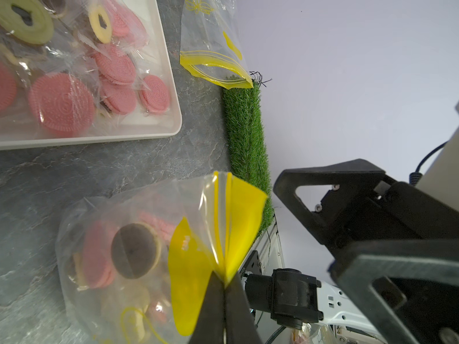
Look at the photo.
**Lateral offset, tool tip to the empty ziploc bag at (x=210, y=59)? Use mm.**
left 16 millimeters

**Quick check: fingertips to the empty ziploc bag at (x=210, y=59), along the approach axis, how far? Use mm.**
325 millimeters

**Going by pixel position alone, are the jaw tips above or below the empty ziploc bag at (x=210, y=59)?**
below

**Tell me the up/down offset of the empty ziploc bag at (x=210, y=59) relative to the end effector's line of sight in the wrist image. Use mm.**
up 97 millimeters

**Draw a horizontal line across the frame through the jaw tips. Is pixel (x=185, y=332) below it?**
yes

